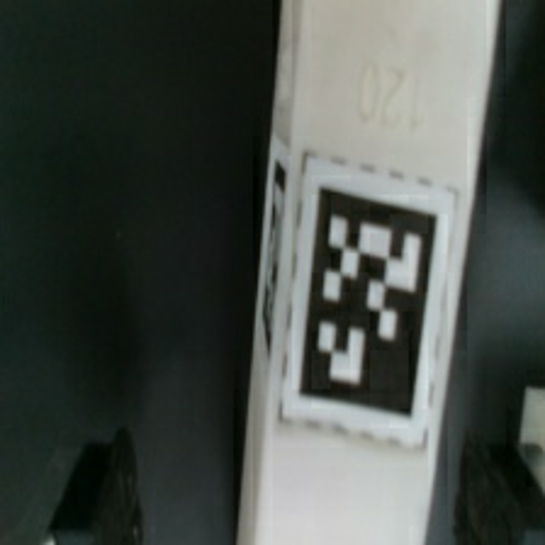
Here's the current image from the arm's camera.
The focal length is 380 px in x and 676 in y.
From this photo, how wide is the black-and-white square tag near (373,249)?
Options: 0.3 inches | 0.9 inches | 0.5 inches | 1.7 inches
0.9 inches

